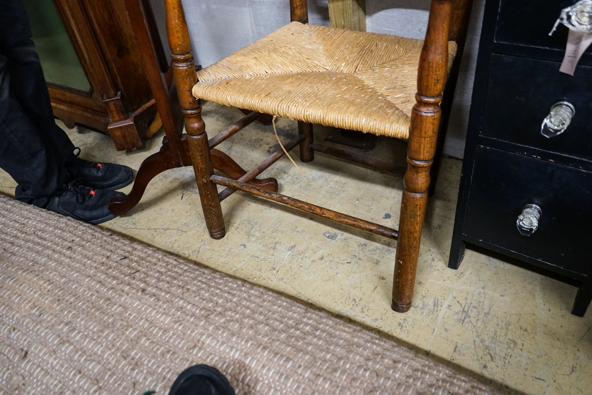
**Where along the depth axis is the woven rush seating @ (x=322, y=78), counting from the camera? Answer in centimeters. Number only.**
106.4

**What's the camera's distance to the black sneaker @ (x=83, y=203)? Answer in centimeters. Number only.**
137.5

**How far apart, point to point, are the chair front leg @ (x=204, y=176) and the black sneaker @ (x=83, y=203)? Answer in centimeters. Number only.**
37.9

